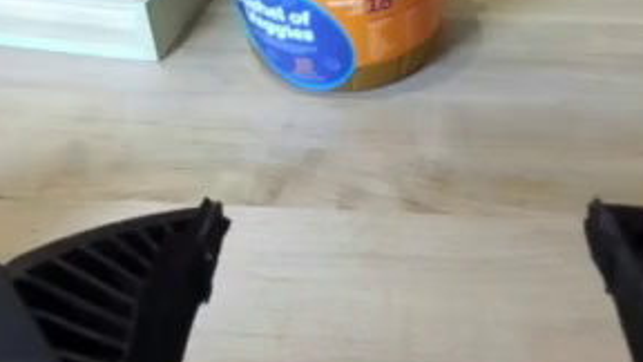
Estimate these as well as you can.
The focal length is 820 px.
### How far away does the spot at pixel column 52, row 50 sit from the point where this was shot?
Approximately 53 centimetres.

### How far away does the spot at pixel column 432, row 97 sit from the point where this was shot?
Approximately 47 centimetres.

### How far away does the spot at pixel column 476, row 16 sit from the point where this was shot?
Approximately 53 centimetres.

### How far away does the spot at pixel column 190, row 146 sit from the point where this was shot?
Approximately 45 centimetres.

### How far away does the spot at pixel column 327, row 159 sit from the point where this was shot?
Approximately 44 centimetres.

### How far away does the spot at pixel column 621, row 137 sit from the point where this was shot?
Approximately 43 centimetres.

